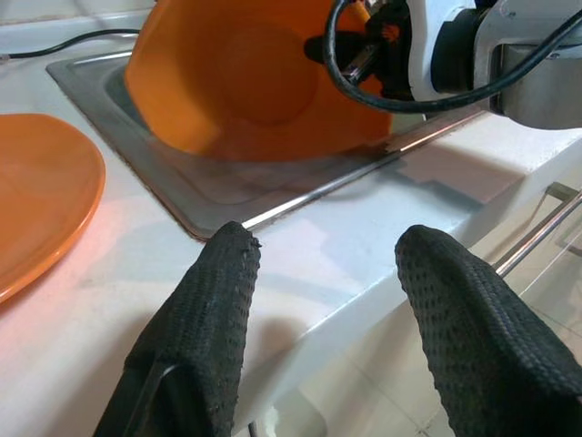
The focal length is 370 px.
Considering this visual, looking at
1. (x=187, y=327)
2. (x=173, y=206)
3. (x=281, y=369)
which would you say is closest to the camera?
(x=187, y=327)

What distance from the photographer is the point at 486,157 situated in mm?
267

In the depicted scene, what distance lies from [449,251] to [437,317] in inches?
0.59

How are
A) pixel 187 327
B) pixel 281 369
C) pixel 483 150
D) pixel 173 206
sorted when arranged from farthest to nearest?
pixel 483 150 → pixel 173 206 → pixel 281 369 → pixel 187 327

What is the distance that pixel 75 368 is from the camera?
0.140m

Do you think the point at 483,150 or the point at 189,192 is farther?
the point at 483,150

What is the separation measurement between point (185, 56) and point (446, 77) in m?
0.199

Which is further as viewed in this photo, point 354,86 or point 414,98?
point 414,98

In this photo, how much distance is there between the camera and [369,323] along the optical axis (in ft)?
0.648

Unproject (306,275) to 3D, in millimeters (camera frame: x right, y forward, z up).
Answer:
(6, 179, -27)

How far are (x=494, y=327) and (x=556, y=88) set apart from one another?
165 millimetres

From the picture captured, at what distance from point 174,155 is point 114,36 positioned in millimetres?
381

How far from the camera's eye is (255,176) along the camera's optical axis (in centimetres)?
24.5

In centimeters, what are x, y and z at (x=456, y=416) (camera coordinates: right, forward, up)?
(3.1, 6.8, -3.7)

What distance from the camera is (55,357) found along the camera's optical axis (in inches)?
5.64

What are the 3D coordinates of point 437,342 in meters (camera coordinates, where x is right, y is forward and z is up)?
(0.030, 0.076, -0.025)

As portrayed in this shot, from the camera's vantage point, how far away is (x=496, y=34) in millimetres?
179

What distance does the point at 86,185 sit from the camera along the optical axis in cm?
21.7

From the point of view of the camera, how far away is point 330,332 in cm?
17.4

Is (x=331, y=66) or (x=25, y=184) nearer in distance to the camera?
(x=331, y=66)

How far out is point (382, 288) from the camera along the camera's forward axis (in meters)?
0.185

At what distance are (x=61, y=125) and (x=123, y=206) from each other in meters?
0.109

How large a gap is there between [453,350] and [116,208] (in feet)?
0.664
